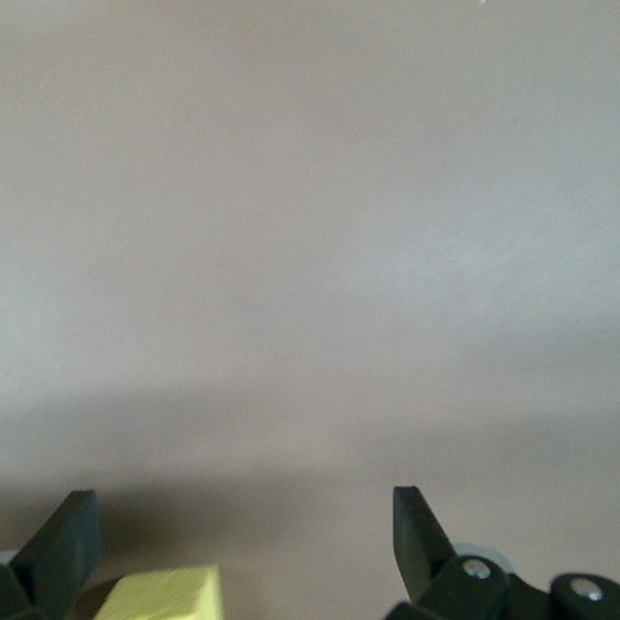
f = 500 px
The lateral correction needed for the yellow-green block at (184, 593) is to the left.
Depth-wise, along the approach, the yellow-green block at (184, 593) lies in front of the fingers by 10.8 centimetres.
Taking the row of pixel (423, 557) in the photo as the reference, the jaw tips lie above it.
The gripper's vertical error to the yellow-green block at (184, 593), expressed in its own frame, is 11.5 centimetres down.
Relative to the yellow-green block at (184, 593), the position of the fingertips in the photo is higher.
